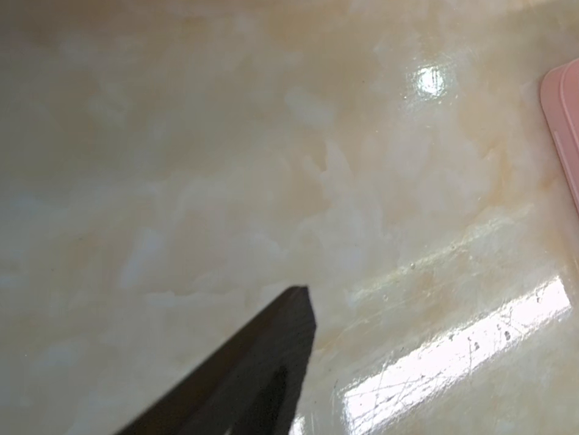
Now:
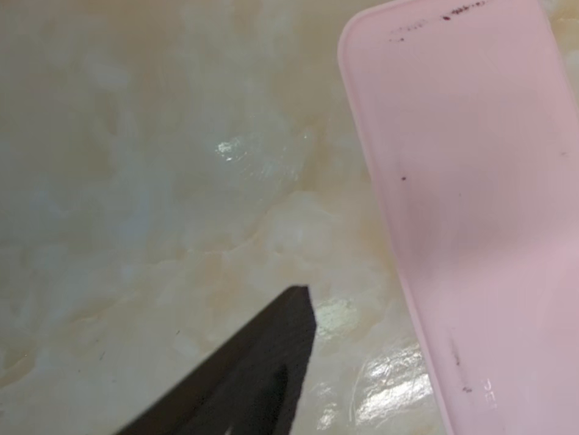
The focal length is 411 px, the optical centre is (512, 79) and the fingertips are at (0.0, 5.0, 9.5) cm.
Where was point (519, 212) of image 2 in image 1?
out of view
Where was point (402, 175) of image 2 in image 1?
out of view
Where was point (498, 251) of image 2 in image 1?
out of view
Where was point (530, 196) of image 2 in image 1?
out of view
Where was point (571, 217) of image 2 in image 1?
out of view
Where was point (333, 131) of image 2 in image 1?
[512, 152]
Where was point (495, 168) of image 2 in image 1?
out of view
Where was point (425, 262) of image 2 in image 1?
out of view
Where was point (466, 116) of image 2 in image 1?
out of view
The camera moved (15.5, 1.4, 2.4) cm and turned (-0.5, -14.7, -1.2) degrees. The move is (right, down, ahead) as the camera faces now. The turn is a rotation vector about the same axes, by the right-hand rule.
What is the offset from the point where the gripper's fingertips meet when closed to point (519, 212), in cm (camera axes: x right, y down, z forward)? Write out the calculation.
Match in image 1: out of view, so can't triangulate
Depth ~ 16.4 cm
Right of the camera ~ 0.3 cm
Down from the camera ~ 5.0 cm
From the fingertips = (right, down, depth) - fingertips = (0.3, 5.0, 16.4) - (0.0, 5.0, 9.5) = (0.3, 0.0, 6.9) cm
Between the fingers? no
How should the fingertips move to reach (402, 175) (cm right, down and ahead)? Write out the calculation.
Match in image 1: out of view, so can't triangulate
Depth ~ 16.0 cm
Right of the camera ~ -4.3 cm
Down from the camera ~ 3.5 cm
From the fingertips = (right, down, depth) - fingertips = (-4.3, 3.5, 16.0) - (0.0, 5.0, 9.5) = (-4.3, -1.5, 6.5) cm
Between the fingers? no
